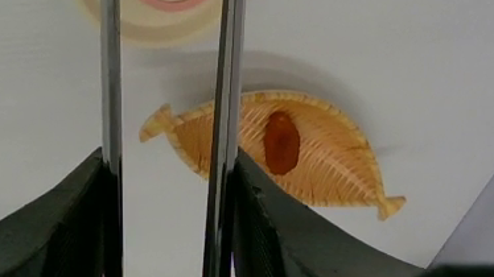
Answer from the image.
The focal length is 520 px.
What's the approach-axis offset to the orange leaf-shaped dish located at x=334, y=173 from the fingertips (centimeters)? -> Approx. 15.8 centimeters.
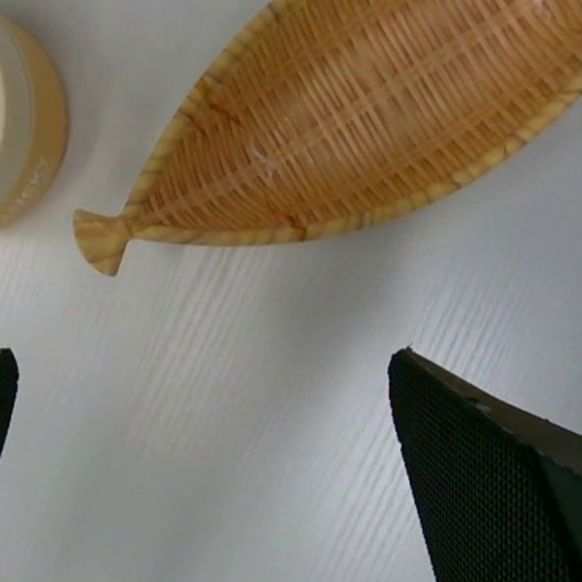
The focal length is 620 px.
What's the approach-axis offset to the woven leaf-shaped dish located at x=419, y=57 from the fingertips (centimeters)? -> Approx. 16.5 centimeters.
